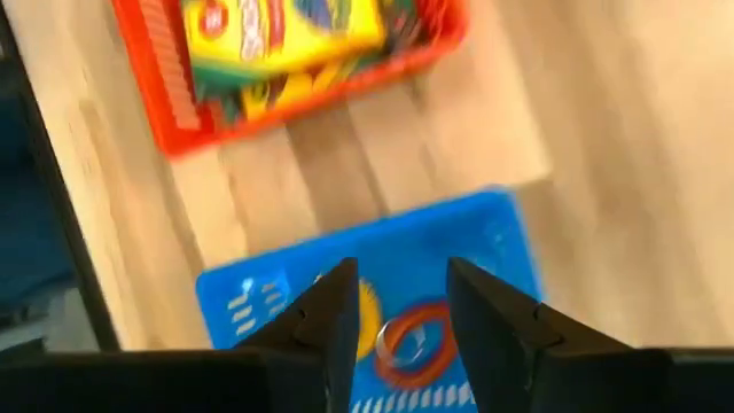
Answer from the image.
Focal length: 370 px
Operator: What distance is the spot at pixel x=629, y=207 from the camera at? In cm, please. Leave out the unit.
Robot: 18
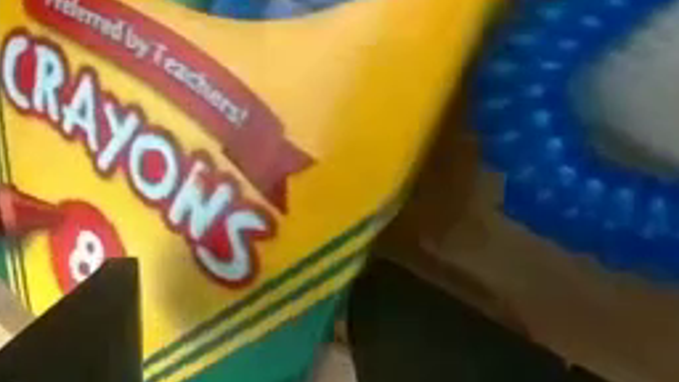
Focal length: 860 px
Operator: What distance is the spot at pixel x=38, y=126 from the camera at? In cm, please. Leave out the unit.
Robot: 12
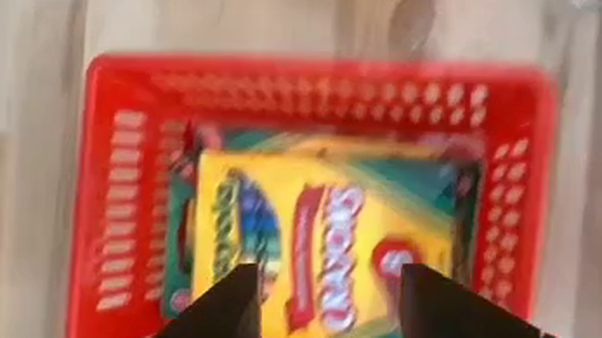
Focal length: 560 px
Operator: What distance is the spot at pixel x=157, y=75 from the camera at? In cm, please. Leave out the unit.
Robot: 20
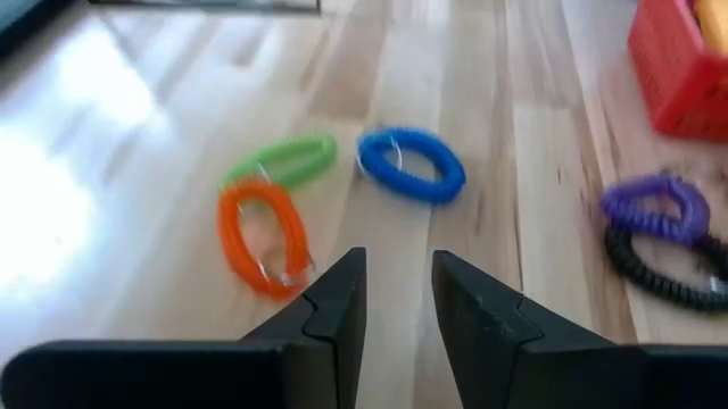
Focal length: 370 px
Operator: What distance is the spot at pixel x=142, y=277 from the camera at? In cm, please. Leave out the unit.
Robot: 17
